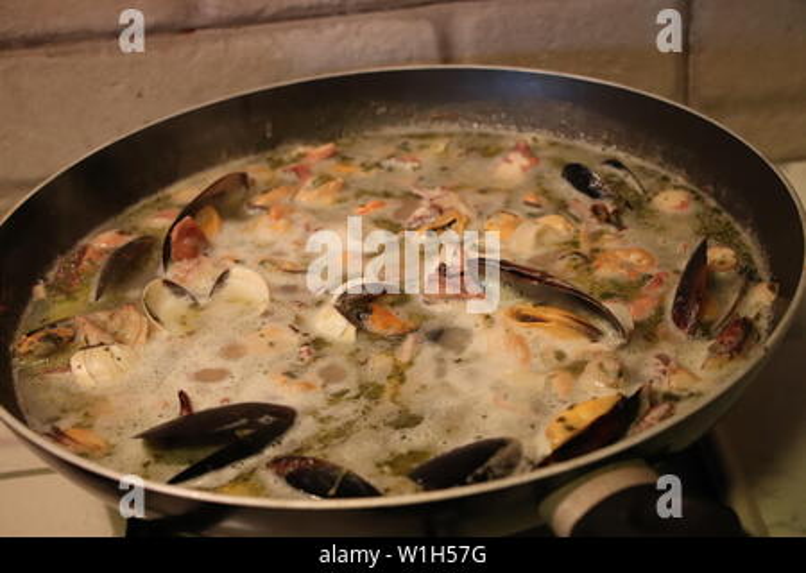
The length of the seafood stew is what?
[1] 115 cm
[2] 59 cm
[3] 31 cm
3

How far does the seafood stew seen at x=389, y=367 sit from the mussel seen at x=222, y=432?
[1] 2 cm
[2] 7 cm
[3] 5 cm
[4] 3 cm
2

